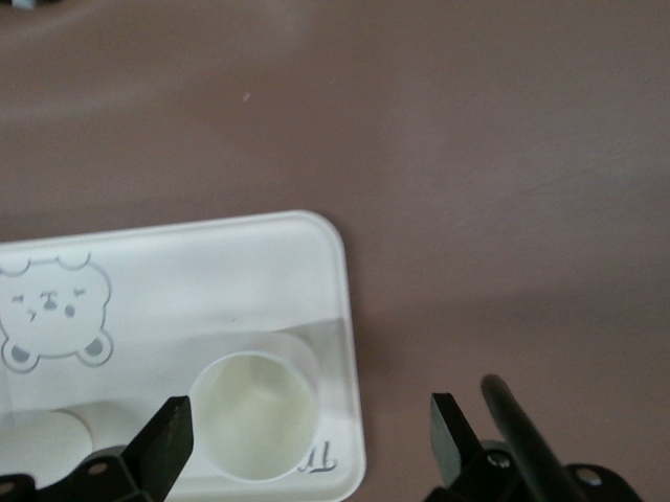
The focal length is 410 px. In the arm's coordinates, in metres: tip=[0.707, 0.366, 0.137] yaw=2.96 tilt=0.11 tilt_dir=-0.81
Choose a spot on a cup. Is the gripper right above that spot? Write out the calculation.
Cup: at (254, 403)
Where the gripper would land: (338, 324)
Offset right in the image ≈ -0.064 m
Offset up in the image ≈ -0.061 m
Image right, in the arm's axes = (cos(yaw), sin(yaw)) = (cos(2.96), sin(2.96)) = (-0.984, 0.181)
Image up, in the arm's axes = (-sin(yaw), cos(yaw)) = (-0.181, -0.984)
Move = offset right · image right + offset up · image up = -0.064 · (-0.984, 0.181) + (-0.061) · (-0.181, -0.984) = (0.074, 0.048) m
Goal = tip + move = (0.707, 0.366) + (0.074, 0.048) = (0.781, 0.414) m
Length of the move = √(0.074² + 0.048²) = 0.088 m
Lined up (within 0.02 m)? 0.088 ≥ 0.02, so no
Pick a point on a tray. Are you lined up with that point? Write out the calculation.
Tray: at (150, 302)
Where the gripper would land: (338, 324)
Offset right in the image ≈ -0.145 m
Offset up in the image ≈ 0.016 m
Image right, in the arm's axes = (cos(yaw), sin(yaw)) = (cos(2.96), sin(2.96)) = (-0.984, 0.181)
Image up, in the arm's axes = (-sin(yaw), cos(yaw)) = (-0.181, -0.984)
Move = offset right · image right + offset up · image up = -0.145 · (-0.984, 0.181) + 0.016 · (-0.181, -0.984) = (0.140, -0.042) m
Goal = tip + move = (0.707, 0.366) + (0.140, -0.042) = (0.847, 0.324) m
Length of the move = √(0.140² + (-0.042)²) = 0.146 m
Lined up (within 0.02 m)? 0.146 ≥ 0.02, so no
